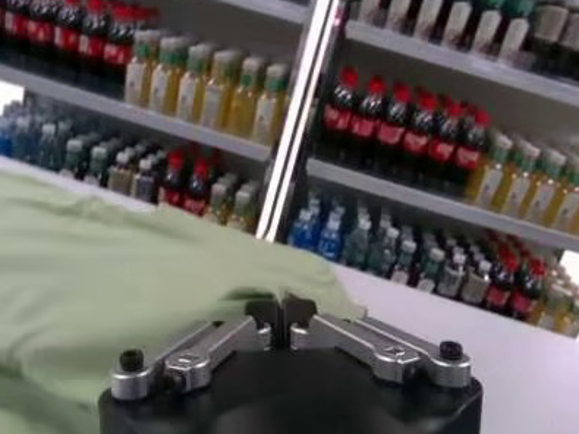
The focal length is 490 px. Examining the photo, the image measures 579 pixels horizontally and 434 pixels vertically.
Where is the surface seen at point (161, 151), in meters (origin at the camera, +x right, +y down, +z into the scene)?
(-0.391, -0.199, 1.499)

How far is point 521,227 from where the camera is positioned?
1257 millimetres

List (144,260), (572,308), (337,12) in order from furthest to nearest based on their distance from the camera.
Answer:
(572,308), (337,12), (144,260)

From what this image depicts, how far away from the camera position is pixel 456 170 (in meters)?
1.288

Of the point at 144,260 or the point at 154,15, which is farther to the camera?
the point at 154,15

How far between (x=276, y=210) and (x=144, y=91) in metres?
0.482

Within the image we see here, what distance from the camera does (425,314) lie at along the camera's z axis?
47.2cm

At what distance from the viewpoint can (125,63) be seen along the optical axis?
4.289 ft

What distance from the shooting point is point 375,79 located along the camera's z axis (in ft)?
4.179

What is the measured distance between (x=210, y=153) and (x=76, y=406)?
1310mm

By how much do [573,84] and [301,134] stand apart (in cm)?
69.2

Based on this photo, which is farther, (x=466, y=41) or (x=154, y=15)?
(x=154, y=15)

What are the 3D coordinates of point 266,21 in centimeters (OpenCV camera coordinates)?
(-7.3, -60.3, 151.9)

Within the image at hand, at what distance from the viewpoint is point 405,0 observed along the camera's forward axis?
3.945 ft

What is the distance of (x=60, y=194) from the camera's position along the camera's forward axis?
483 millimetres

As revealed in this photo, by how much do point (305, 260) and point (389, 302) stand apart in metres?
0.093

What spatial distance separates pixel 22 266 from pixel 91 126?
4.268 feet

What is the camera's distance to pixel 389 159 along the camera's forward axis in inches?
51.18

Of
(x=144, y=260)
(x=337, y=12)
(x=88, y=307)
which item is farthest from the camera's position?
(x=337, y=12)

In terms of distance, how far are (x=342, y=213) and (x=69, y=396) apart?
122.7 centimetres

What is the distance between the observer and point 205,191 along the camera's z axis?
1376 mm

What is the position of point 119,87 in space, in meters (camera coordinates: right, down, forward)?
(-0.466, -0.354, 1.343)

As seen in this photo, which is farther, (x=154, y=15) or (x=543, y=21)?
(x=154, y=15)
